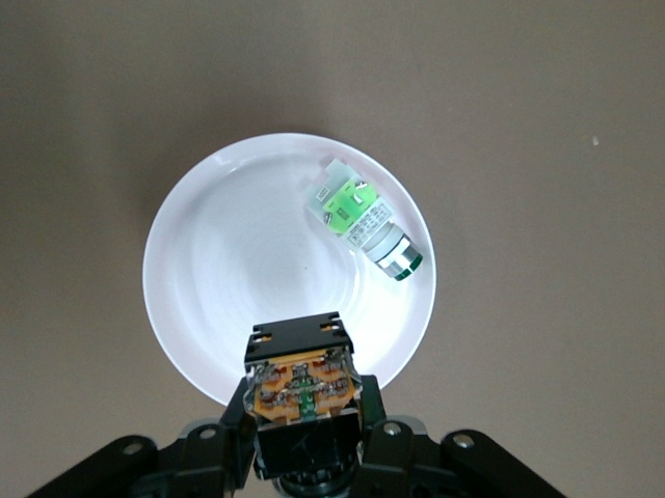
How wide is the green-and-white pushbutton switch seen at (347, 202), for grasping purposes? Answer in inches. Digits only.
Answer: 1.3
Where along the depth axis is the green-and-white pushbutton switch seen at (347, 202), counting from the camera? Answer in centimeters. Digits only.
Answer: 23.8
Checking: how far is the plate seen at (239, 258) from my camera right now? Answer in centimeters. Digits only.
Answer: 26.6
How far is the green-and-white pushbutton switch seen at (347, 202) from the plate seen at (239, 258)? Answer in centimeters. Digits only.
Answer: 8.3
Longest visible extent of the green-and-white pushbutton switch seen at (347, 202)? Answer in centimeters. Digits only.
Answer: 7.7
